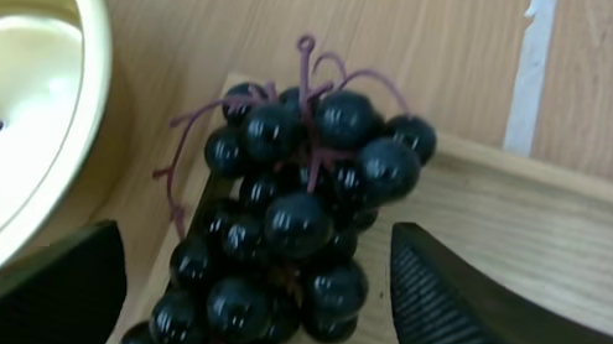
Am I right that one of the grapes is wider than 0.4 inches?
yes
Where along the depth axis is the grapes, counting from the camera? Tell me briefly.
Approximately 5.7 inches.
